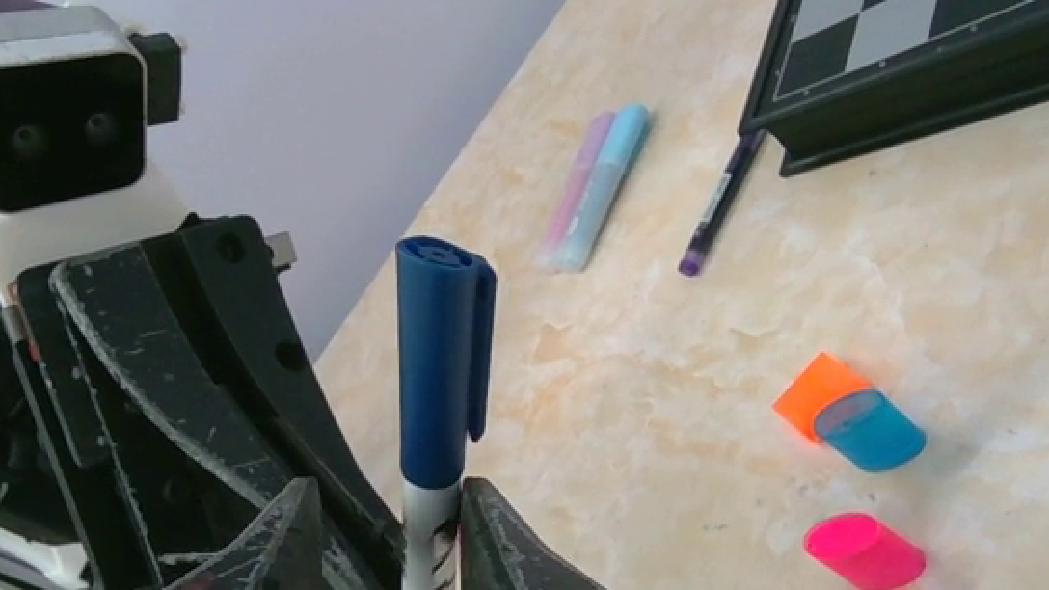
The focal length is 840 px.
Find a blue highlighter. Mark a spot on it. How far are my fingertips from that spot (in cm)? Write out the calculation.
Where the fingertips would meet: at (392, 495), depth ≈ 14.9 cm
Blue highlighter: at (621, 143), depth ≈ 53.4 cm
Ahead = object depth − fingertip depth = 53.4 − 14.9 = 38.5 cm
Right of the fingertips ≈ 13.6 cm
Down from the fingertips ≈ -17.2 cm
Total distance = √(ahead² + right² + down²) = √(38.5² + 13.6² + (-17.2)²) = 44.3 cm
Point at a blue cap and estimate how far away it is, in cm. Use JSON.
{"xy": [446, 276], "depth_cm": 11.8}
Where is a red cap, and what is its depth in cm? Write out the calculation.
Pixel: (855, 546)
Edge pixels: (822, 522), (909, 583)
Size in the image = √((909 − 822)² + (583 − 522)²) = 106 px
Real size ≈ 3.5 cm
Depth = focal length × real size ÷ size in the image = 840 × 3.5 ÷ 106 = 27.7 cm
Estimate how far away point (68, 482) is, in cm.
21.1
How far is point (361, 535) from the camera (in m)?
0.173
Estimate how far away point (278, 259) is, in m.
0.238
